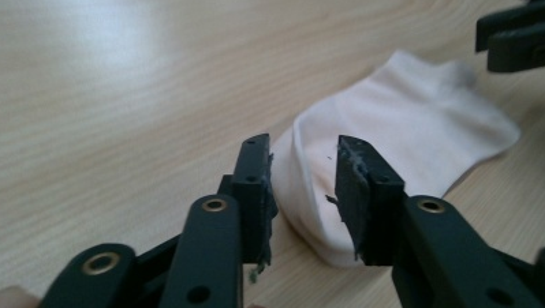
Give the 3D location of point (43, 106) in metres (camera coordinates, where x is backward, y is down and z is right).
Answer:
(-0.148, -0.024, -0.114)

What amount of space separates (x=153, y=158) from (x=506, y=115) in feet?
0.85

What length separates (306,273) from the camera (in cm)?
12.7

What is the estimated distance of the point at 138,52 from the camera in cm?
18.5

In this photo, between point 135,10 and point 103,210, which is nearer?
point 103,210

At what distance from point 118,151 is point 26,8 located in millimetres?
128

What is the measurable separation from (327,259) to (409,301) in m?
0.07

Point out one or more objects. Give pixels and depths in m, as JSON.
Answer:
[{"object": "sock", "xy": [409, 128], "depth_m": 0.194}]

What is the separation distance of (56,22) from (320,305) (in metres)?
0.22

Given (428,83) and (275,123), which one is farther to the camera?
(428,83)

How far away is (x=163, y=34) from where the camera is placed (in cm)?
19.9

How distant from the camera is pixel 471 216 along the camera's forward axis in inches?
6.49

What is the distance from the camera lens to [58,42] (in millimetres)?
175

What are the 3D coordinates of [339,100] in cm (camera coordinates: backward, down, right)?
(-19.2, -3.5, 4.3)

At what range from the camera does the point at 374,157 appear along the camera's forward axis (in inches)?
3.43

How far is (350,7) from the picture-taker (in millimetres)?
280

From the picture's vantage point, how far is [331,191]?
0.466 feet

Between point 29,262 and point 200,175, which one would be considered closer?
point 29,262
